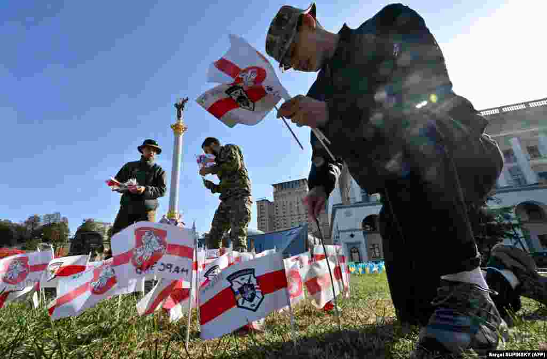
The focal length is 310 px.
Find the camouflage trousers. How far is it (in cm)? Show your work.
Pixel: (231, 221)
Edges: (219, 247), (243, 196)
Apparent span = sqrt((243 - 219)^2 + (247 - 196)^2) = 56 px
Actual span ≈ 58.9 cm
Distance from the camera = focal length * actual span / apparent span = 310 * 58.9 / 56 = 326.1 cm
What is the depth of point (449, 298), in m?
0.870
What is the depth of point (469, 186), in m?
1.090
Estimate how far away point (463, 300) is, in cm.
85.2
